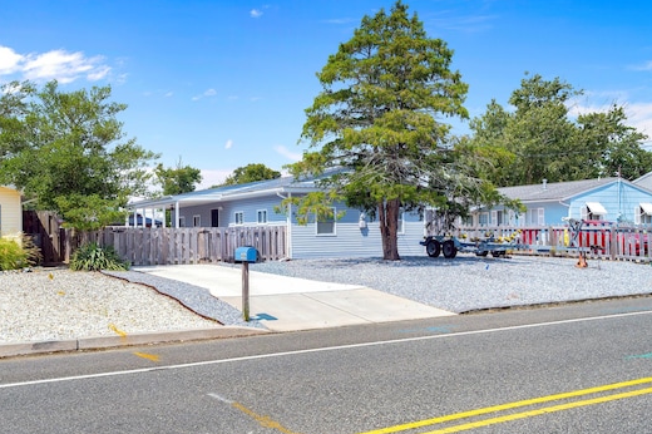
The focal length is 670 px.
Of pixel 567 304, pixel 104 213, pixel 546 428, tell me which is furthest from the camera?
pixel 104 213

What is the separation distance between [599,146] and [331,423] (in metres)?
57.1

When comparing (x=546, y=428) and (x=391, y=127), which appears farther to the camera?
(x=391, y=127)

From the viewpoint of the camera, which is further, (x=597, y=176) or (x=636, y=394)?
(x=597, y=176)

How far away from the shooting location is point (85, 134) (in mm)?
20175

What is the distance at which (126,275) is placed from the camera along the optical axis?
17037mm

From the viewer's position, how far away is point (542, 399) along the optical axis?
20.6 feet

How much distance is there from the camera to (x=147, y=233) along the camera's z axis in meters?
23.0

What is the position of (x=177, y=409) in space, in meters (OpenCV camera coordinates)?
(-1.34, 1.74, 5.98)

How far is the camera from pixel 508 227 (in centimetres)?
2907

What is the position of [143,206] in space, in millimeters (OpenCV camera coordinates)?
(-9569, -559, 34600)

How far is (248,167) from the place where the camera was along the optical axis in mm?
70772

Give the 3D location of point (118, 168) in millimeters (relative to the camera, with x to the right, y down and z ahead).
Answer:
(-6409, -1491, 20342)

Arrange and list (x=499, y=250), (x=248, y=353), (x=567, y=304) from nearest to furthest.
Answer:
(x=248, y=353), (x=567, y=304), (x=499, y=250)

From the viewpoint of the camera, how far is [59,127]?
19.8m

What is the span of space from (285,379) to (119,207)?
45.2 feet

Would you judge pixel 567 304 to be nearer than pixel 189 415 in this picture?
No

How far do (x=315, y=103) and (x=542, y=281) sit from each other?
8592mm

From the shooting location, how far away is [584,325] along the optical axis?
36.0 feet

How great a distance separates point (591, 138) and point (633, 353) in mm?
51828

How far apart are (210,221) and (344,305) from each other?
757 inches

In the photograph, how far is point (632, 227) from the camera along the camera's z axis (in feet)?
77.4

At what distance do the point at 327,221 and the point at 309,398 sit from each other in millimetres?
18731
